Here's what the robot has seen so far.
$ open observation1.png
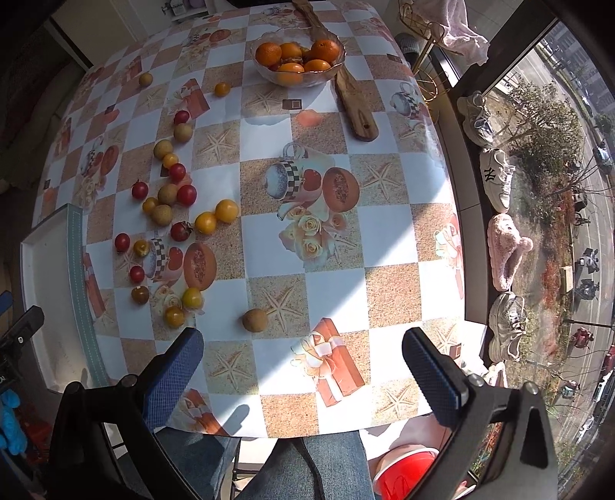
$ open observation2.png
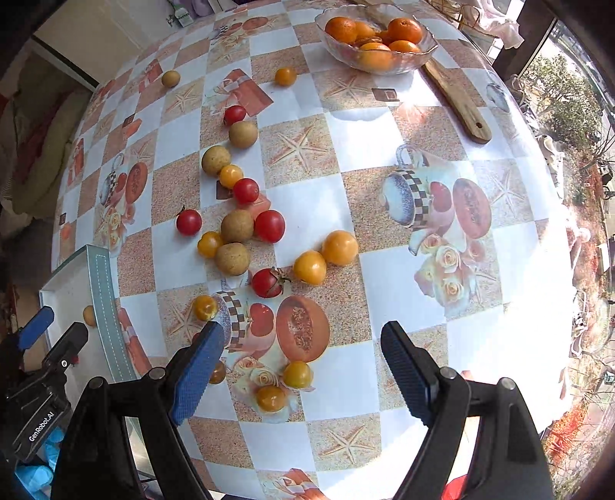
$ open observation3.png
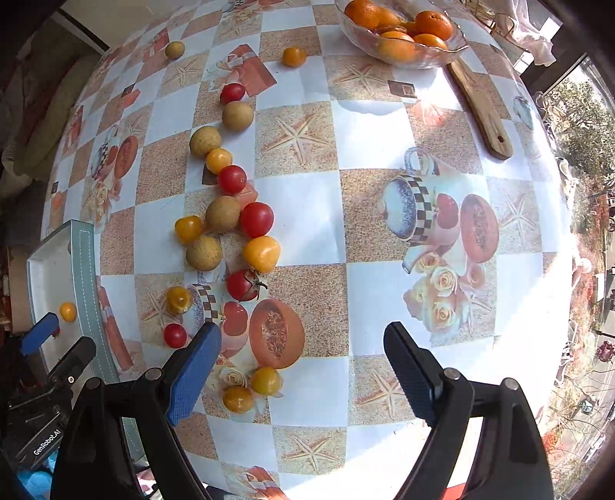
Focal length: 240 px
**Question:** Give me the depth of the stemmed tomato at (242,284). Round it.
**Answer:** 15 cm

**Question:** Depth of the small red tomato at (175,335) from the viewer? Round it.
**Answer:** 16 cm

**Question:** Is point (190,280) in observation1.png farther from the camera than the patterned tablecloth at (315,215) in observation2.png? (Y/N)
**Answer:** Y

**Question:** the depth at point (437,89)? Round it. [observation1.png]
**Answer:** 70 cm

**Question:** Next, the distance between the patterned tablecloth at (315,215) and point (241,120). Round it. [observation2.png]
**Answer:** 12 cm

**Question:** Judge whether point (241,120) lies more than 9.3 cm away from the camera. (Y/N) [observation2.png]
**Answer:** Y

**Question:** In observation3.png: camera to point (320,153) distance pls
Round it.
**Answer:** 16 cm

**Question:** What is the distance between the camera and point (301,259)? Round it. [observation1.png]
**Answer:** 24 cm

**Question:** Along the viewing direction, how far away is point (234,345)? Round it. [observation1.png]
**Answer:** 23 cm

